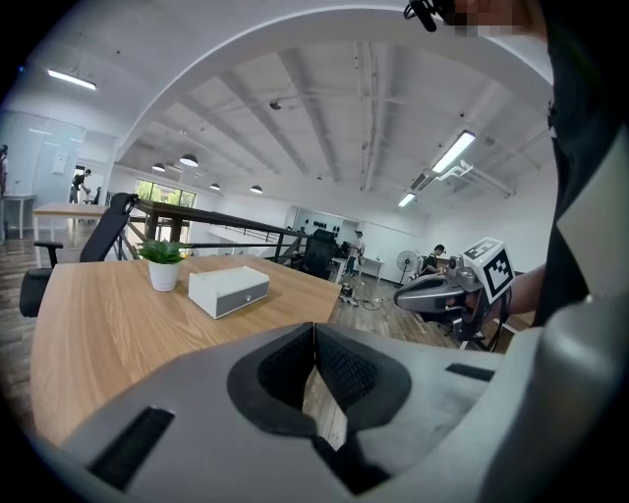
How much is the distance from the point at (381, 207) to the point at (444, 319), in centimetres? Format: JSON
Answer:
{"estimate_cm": 614.8}
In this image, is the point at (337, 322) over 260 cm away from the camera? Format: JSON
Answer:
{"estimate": false}
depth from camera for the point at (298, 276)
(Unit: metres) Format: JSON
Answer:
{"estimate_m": 0.962}
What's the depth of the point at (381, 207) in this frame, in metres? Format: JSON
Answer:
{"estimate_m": 5.484}
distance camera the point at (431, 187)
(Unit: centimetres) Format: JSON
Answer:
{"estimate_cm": 346.5}
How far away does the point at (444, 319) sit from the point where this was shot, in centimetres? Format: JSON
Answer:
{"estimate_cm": 19.4}
